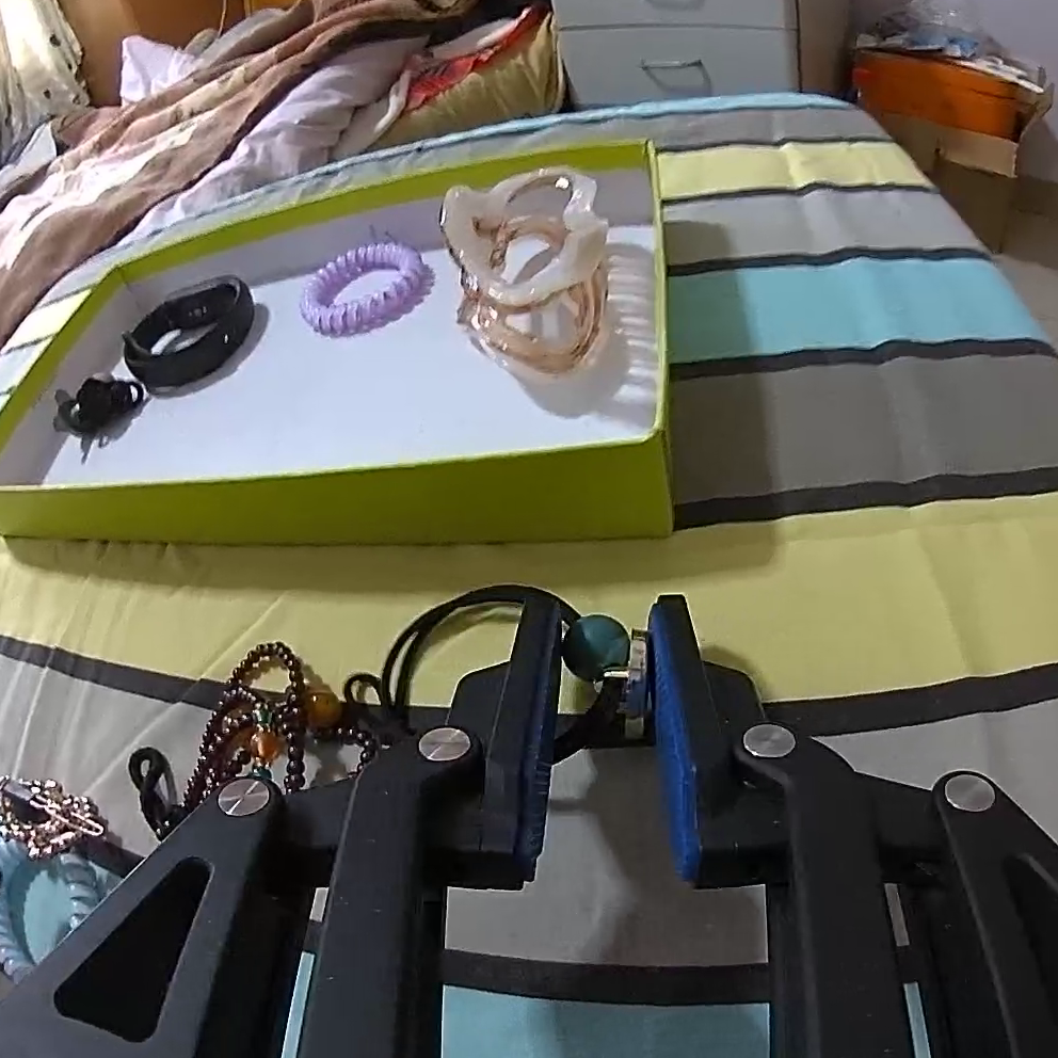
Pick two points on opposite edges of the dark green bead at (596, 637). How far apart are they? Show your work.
Real span ~ 1.3 cm
Edge pixels: (596, 614), (596, 680)
Span in the image = 680 - 614 = 66 px
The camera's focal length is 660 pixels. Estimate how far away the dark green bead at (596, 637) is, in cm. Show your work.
Distance = focal length * real span / span in the image = 660 * 1.3 / 66 = 13.0 cm
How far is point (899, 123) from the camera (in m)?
0.900
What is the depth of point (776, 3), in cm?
70.3
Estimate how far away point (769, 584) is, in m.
0.137
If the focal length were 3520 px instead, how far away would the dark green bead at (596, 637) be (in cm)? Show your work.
Distance = focal length * real span / span in the image = 3520 * 1.3 / 66 = 69.3 cm
